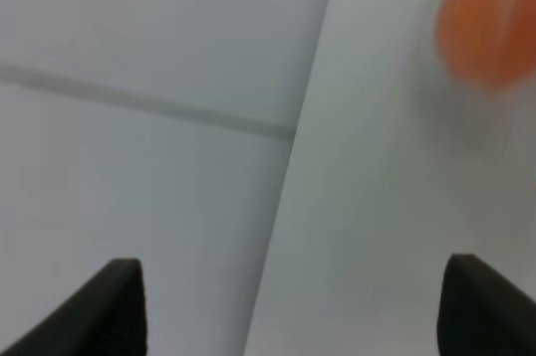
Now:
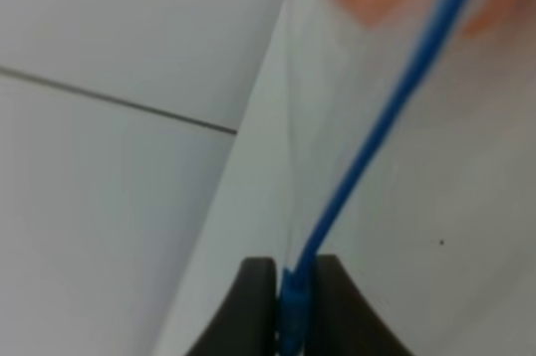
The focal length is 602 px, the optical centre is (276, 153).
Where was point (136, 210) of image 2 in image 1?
[251, 161]
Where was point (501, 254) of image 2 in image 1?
out of view
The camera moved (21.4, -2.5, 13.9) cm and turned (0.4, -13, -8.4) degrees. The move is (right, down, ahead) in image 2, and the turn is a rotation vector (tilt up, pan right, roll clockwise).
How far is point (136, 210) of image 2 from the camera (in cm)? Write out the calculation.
Same point in image 1: (251, 161)
Lens distortion: small
Without the rotation = (251, 161) rotated by (-0.4, 13, 8.4) degrees = (387, 172)
Shift in x = 387 − 136 = 251 px
Pixels from centre = 387 − 276 = 111 px
Depth = (focal length × move right − pixels from centre × move ahead) ÷ shift = (602 × 21.4 − 111 × 13.9) ÷ 251 = (12882.8 − 1542.9) ÷ 251 = 11339.9 ÷ 251 = 45.2 cm
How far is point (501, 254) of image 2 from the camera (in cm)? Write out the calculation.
Same point in image 1: out of view, so can't triangulate
Depth ≈ 17.9 cm
